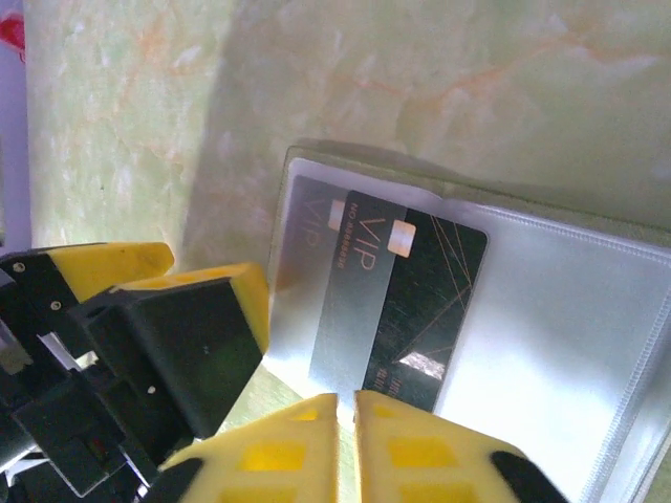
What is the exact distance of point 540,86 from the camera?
120 millimetres

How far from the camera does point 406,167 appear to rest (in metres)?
0.150

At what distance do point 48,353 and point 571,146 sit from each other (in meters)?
0.193

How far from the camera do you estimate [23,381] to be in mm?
138

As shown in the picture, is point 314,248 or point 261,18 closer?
point 314,248

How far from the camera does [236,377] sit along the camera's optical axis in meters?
0.149

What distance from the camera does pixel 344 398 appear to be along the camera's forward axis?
0.163m

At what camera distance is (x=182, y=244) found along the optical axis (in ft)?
0.820

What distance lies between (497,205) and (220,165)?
0.150 metres

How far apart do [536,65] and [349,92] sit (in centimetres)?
6.9

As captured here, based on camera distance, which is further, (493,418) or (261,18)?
(261,18)

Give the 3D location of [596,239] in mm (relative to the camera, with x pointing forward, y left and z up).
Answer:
(106, -68, 3)

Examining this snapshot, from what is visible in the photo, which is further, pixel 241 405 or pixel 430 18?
pixel 241 405

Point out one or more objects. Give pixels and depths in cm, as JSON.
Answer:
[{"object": "black credit card", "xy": [419, 304], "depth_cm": 13.8}]

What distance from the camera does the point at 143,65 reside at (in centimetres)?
26.1

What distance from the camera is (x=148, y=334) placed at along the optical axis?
0.124 meters

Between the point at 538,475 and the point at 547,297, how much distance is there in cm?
6.7

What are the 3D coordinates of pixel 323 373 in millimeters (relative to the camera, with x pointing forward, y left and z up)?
(168, 6, -50)
